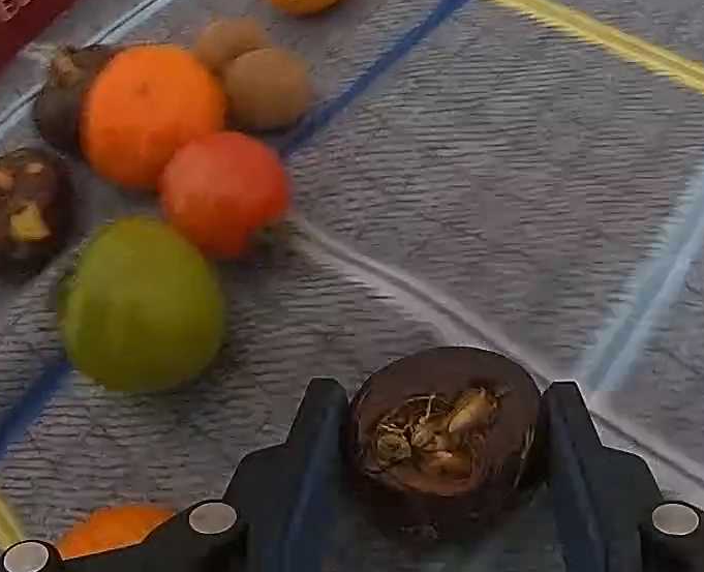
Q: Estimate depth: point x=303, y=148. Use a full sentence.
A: Looking through the camera, point x=303, y=148 is about 7 inches away.
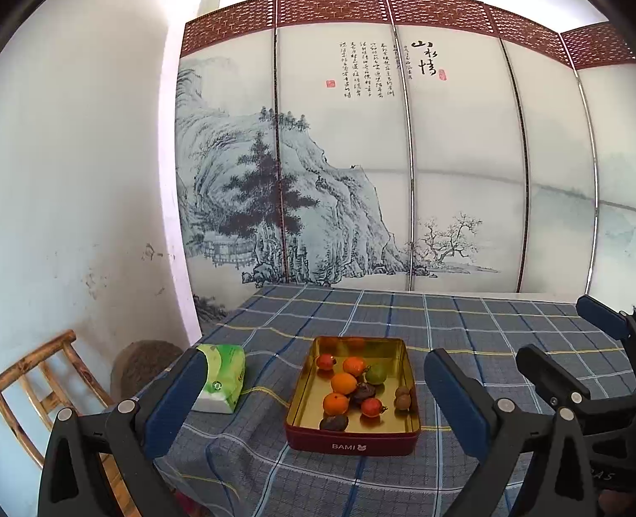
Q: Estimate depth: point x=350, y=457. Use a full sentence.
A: Looking through the camera, point x=350, y=457 is about 10 inches away.
